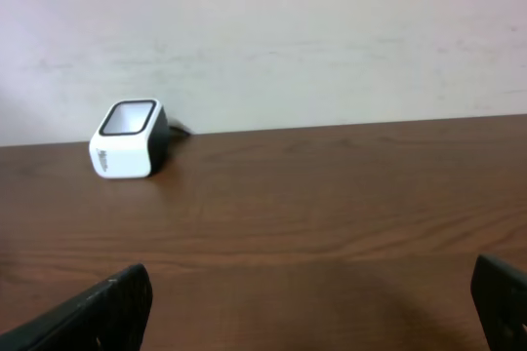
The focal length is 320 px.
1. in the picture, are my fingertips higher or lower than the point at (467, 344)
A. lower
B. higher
B. higher
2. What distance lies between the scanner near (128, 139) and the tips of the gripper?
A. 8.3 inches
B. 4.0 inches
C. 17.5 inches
C. 17.5 inches
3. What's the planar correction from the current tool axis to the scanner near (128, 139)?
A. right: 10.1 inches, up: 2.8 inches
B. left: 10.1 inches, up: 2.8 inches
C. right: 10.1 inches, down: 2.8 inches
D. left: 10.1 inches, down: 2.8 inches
D. left: 10.1 inches, down: 2.8 inches
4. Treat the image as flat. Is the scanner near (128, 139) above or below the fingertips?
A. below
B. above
B. above
